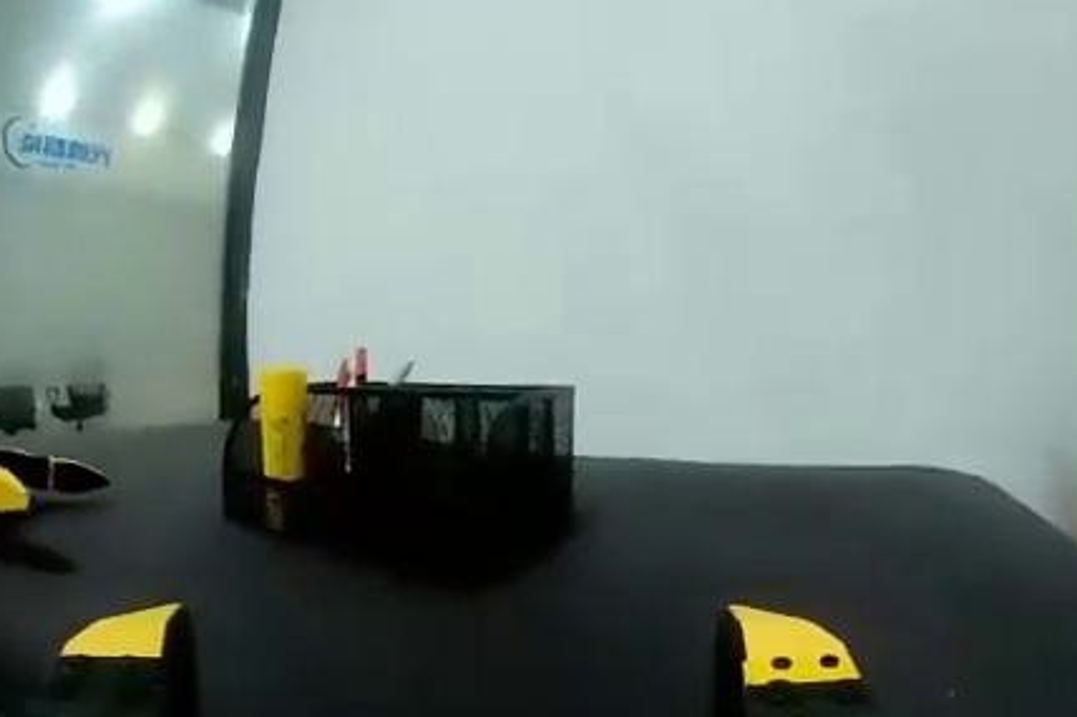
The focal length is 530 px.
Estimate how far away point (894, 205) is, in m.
0.420
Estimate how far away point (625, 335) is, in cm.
62.6
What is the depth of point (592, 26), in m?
0.618
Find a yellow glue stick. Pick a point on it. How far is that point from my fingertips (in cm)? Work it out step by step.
Where the fingertips would meet: at (507, 589), depth ≈ 12.8 cm
Yellow glue stick: at (280, 381), depth ≈ 34.7 cm
Forward = object depth − fingertip depth = 34.7 − 12.8 = 21.9 cm
Right of the fingertips ≈ -13.5 cm
Down from the fingertips ≈ -5.0 cm
Distance = √(forward² + right² + down²) = √(21.9² + (-13.5)² + (-5.0)²) = 26.2 cm
